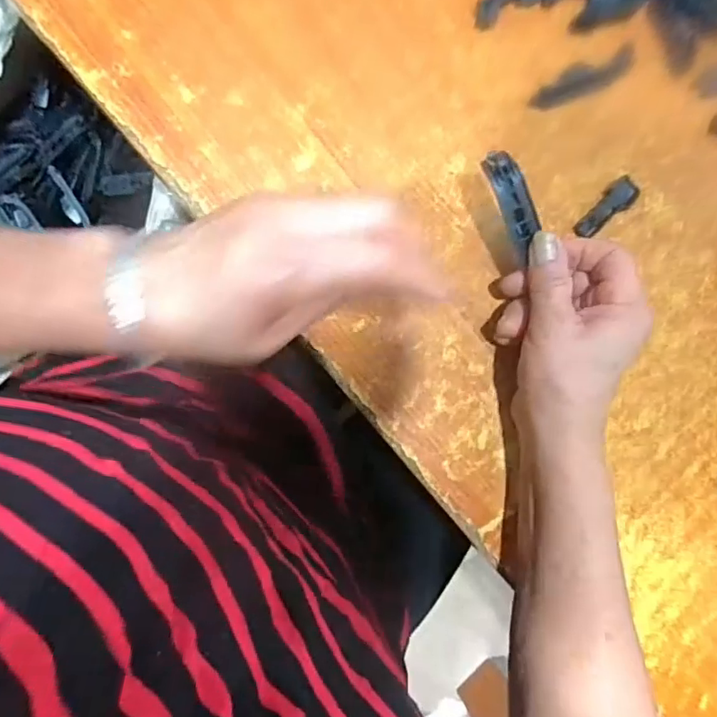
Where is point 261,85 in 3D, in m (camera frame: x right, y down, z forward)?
(-0.059, -0.167, 0.340)

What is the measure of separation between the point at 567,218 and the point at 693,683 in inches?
13.22

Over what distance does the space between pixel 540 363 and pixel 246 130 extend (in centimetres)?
22.3

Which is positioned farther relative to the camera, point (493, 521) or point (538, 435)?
point (493, 521)

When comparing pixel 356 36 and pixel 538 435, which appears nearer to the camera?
pixel 538 435

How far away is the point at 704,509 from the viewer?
1.281 ft

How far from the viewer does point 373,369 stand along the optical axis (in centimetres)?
35.0

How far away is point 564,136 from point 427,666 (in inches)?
38.69

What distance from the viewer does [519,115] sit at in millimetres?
368

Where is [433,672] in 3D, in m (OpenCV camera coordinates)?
(0.140, 0.583, 1.032)

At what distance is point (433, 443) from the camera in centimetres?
35.8

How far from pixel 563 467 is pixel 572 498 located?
17 millimetres

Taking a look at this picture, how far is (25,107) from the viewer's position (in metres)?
0.550

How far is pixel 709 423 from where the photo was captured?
1.279 ft

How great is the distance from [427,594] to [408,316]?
0.266m

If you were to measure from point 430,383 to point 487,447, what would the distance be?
57mm

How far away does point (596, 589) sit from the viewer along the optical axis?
293 millimetres

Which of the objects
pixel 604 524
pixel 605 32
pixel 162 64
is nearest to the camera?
pixel 604 524

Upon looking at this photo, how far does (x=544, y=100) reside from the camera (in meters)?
0.370

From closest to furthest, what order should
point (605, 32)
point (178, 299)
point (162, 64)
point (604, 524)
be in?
1. point (178, 299)
2. point (604, 524)
3. point (162, 64)
4. point (605, 32)

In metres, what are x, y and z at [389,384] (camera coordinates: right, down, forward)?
(0.020, 0.016, 0.352)

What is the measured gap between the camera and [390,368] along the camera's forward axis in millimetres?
351

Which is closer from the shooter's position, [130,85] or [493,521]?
[130,85]
